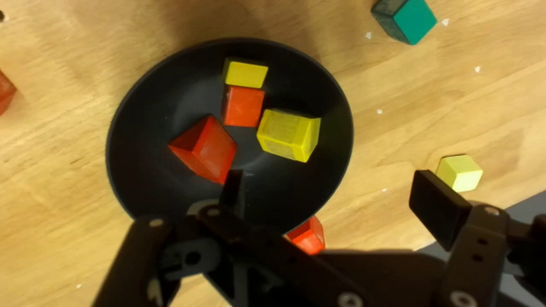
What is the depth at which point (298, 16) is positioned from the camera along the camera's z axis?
24.3 cm

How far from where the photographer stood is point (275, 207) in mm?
277

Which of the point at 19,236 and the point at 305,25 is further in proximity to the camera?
the point at 19,236

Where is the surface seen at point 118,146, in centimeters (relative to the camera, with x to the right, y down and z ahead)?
(-10.1, -0.6, 20.3)

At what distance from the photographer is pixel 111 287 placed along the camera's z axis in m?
0.079

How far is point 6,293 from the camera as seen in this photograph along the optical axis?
1.023 ft

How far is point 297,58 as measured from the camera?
199 mm

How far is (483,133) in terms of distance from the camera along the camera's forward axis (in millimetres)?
362

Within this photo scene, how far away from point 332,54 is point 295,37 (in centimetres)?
3.7

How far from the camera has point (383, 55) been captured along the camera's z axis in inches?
10.94

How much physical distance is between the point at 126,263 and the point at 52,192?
23.5 centimetres

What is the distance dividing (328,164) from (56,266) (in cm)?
28.5

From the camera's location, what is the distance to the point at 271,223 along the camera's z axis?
273mm

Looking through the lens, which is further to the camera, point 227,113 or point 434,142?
point 434,142

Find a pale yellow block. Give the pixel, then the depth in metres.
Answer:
(460,172), 0.347 metres

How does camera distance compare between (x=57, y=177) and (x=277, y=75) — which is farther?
(x=57, y=177)

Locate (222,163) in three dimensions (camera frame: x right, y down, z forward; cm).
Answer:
(-4.4, 0.6, 26.0)

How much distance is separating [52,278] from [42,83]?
0.207 m
